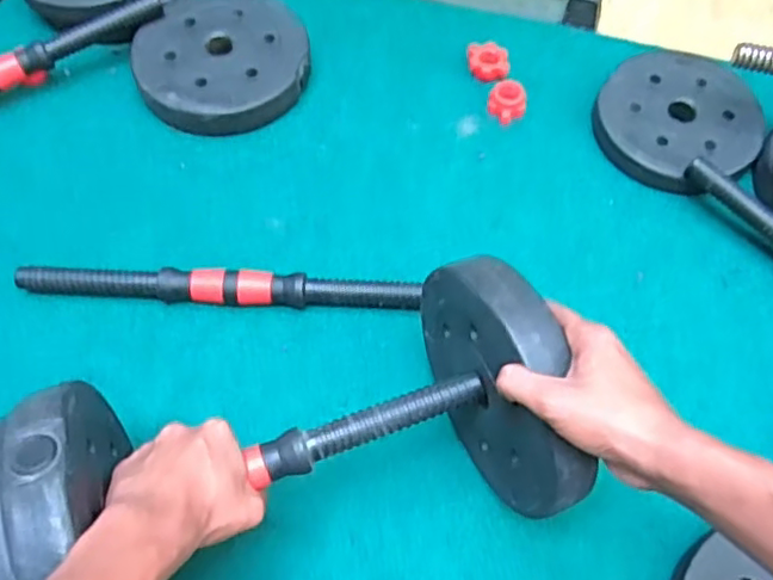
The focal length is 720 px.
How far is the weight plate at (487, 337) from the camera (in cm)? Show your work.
Endpoints: (462, 259), (559, 512)
Actual span ≈ 19.6 cm
Span in pixels = √((559 − 462)² + (512 − 259)²) = 271 px
Depth = focal length × actual span ÷ span in pixels = 720 × 19.6 ÷ 271 = 52.1 cm
